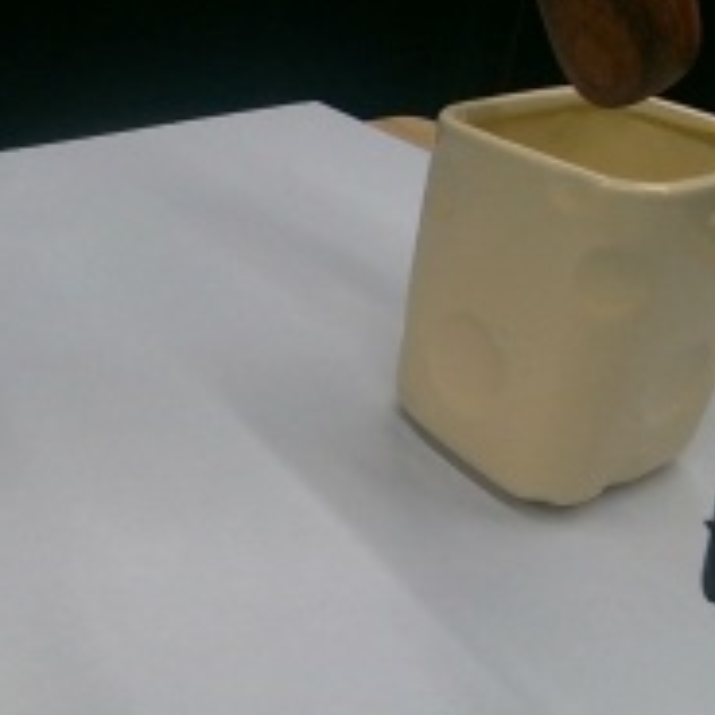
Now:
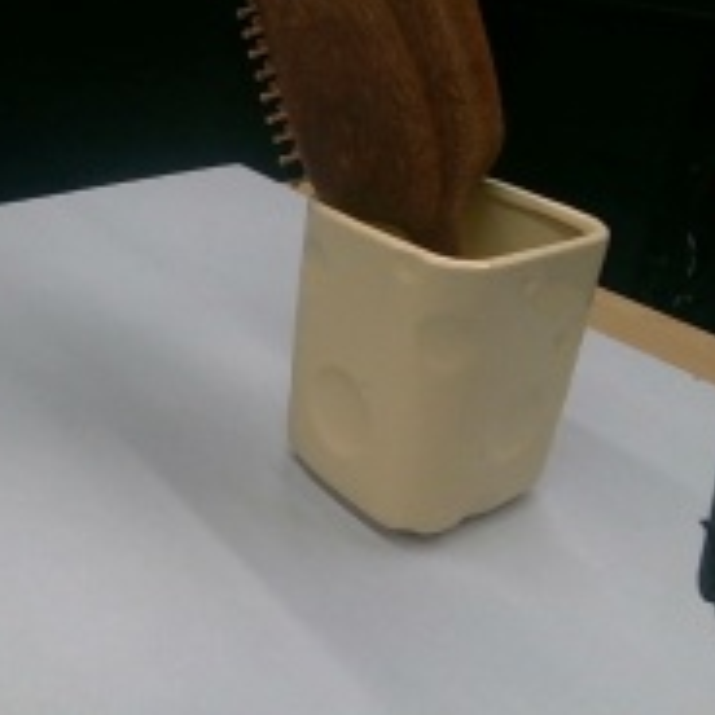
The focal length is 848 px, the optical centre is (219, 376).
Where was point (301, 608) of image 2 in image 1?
[424, 587]
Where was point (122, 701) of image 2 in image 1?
[227, 691]
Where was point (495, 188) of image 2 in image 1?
[658, 108]
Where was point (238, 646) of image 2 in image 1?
[356, 631]
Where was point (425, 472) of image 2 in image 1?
[570, 435]
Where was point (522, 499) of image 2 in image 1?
[668, 469]
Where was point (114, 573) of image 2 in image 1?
[209, 542]
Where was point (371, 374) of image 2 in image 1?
[510, 321]
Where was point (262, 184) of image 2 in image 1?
[344, 123]
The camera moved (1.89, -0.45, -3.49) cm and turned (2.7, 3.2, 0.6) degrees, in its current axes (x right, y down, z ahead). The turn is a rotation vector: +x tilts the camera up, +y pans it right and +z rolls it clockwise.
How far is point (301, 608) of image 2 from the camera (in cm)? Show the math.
Same point in image 1: (424, 587)
Lens distortion: small
Corrected for the turn = (424, 587) rotated by (-2.7, -3.2, -0.6) degrees = (379, 625)
Disparity in x = 379 - 301 = 78 px
Pixels from centre = 379 - 219 = 160 px
Depth = (focal length × move right - pixels from centre × move ahead) / disparity = (848 × 1.89 - 160 × (-3.49)) / 78 = (1602.72 - (-558.4)) / 78 = 2161.12 / 78 = 27.7 cm
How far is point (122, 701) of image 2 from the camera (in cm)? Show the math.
Same point in image 1: (227, 691)
Lens distortion: small
Corrected for the turn = (227, 691) rotated by (-2.7, -3.2, -0.6) degrees = (183, 738)
Disparity in x = 183 - 122 = 61 px
Pixels from centre = 183 - 219 = -36 px
Depth = (focal length × move right - pixels from centre × move ahead) / disparity = (848 × 1.89 - (-36) × (-3.49)) / 61 = (1602.72 - 125.64) / 61 = 1477.08 / 61 = 24.2 cm
